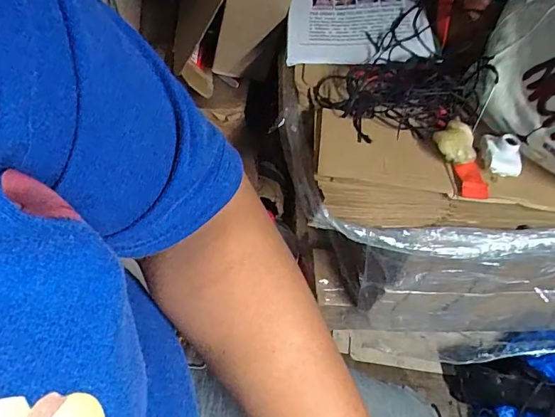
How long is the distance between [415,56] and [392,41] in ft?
0.106

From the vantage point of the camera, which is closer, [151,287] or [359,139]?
[151,287]

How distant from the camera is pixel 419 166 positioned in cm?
41.3

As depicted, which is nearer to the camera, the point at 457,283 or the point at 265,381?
the point at 265,381

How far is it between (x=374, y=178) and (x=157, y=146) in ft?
0.820

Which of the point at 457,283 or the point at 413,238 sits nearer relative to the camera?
the point at 413,238

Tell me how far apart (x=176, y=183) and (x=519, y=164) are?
337 mm

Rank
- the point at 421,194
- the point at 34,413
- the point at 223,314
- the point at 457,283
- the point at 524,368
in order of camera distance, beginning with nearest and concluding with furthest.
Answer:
the point at 34,413 < the point at 223,314 < the point at 421,194 < the point at 457,283 < the point at 524,368

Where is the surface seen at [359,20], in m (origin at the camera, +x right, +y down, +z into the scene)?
(0.090, -0.207, 0.495)

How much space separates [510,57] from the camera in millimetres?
411

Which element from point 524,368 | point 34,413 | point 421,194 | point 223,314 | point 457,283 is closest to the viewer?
point 34,413

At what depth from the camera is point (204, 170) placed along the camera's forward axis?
225mm

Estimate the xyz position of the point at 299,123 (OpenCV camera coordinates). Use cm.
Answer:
(2.2, -8.6, 45.5)

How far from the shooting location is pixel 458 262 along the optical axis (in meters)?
0.437

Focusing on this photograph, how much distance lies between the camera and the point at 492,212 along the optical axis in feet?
1.361

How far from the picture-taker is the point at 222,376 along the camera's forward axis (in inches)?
10.16

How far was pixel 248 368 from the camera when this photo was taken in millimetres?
244

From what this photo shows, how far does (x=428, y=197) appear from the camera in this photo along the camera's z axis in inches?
16.18

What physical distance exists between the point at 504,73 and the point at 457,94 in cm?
4.4

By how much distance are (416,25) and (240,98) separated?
0.234 metres

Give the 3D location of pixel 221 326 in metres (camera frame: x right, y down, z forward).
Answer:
(-0.030, 0.064, 0.243)

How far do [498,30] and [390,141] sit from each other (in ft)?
0.474

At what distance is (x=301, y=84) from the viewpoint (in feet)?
1.508
